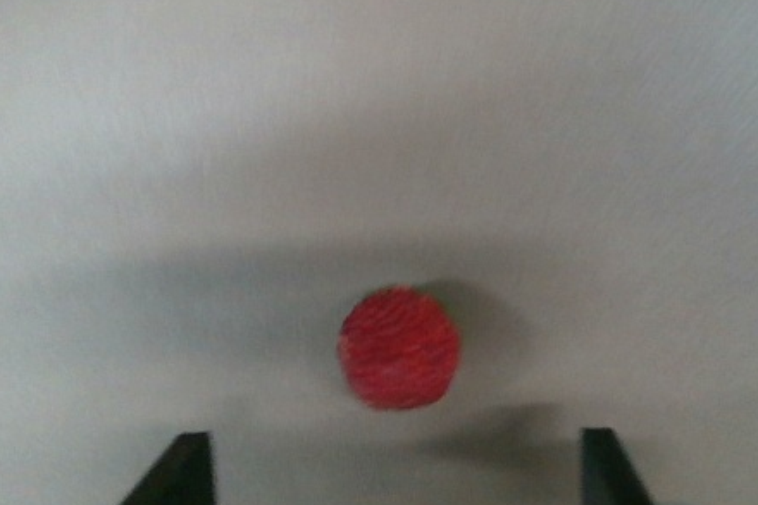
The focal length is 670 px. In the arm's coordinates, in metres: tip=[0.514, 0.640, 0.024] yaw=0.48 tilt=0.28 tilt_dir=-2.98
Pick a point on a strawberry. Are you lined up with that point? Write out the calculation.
Strawberry: at (398, 349)
Going straight down, the gripper lands at: (426, 409)
Gap right in the picture ≈ 0.001 m
Gap up in the picture ≈ 0.023 m
Picture right, in the arm's axes = (cos(yaw), sin(yaw)) = (cos(0.48), sin(0.48)) = (0.887, 0.462)
Picture up, in the arm's axes = (-sin(yaw), cos(yaw)) = (-0.462, 0.887)
Move = gap right × picture right + gap up × picture up = 0.001 × (0.887, 0.462) + 0.023 × (-0.462, 0.887) = (-0.010, 0.021) m
Target = tip + move = (0.514, 0.640) + (-0.010, 0.021) = (0.504, 0.661) m
Length of the move = √((-0.010)² + 0.021²) = 0.023 m
Lined up (within 0.02 m)? 0.023 ≥ 0.02, so no
